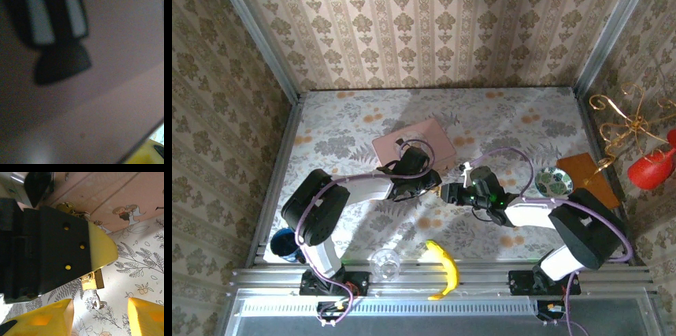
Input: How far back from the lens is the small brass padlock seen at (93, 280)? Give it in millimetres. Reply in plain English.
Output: Relative to the camera, the small brass padlock seen at (93, 280) sits at a depth of 113 millimetres.
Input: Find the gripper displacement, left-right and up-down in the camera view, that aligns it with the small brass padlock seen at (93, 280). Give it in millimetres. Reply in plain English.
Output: Relative to where the gripper currently aims, the small brass padlock seen at (93, 280) lies 6 millimetres left and 3 millimetres up.
